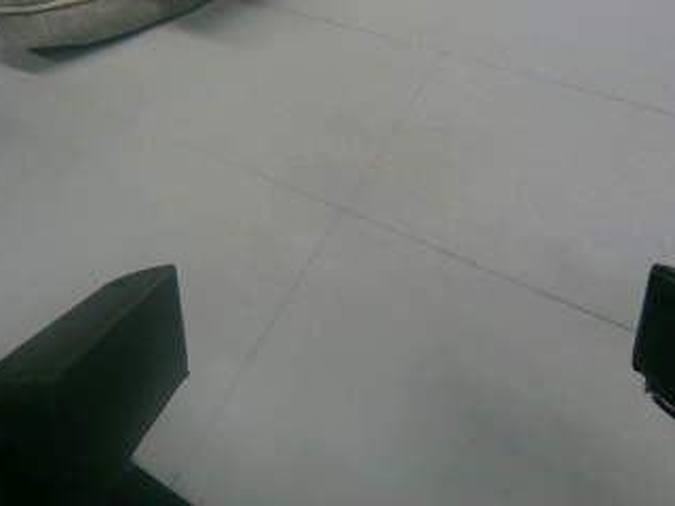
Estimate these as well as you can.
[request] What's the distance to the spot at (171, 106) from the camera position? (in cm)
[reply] 21.8 cm, roughly.
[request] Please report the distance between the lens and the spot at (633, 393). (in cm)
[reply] That's 13.1 cm.
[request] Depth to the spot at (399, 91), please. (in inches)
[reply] About 7.8 in.
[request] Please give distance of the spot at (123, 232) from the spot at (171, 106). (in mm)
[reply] They're about 67 mm apart.
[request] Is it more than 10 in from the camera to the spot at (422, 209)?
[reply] no
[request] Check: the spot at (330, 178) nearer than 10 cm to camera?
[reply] no
